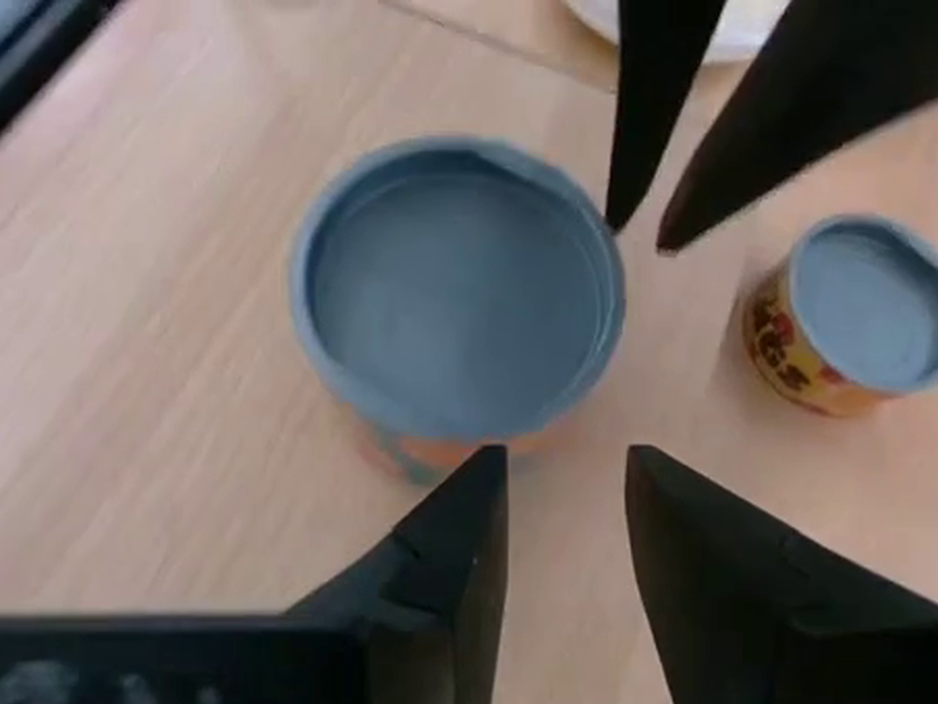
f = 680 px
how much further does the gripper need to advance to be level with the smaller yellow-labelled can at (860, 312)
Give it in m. 0.13 metres
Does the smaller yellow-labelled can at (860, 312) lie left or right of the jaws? Right
